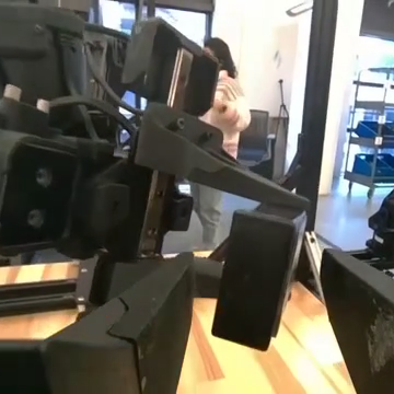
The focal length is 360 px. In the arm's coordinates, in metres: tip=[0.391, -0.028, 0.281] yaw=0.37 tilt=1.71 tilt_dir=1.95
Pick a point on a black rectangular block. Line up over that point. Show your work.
Black rectangular block: pixel (255, 277)
Where the gripper would land: (261, 278)
Error right in the picture ≈ -0.001 m
Error up in the picture ≈ 0.003 m
Picture right, in the arm's axes = (cos(yaw), sin(yaw)) = (cos(0.37), sin(0.37)) = (0.932, 0.362)
Picture up, in the arm's axes = (-sin(yaw), cos(yaw)) = (-0.362, 0.932)
Move = error right · picture right + error up · picture up = -0.001 · (0.932, 0.362) + 0.003 · (-0.362, 0.932) = (-0.002, 0.002) m
Target = tip + move = (0.391, -0.028) + (-0.002, 0.002) = (0.389, -0.026) m
Distance to move = √((-0.002)² + 0.002²) = 0.003 m
Already lined up (within 0.02 m)? 0.003 < 0.02, so yes
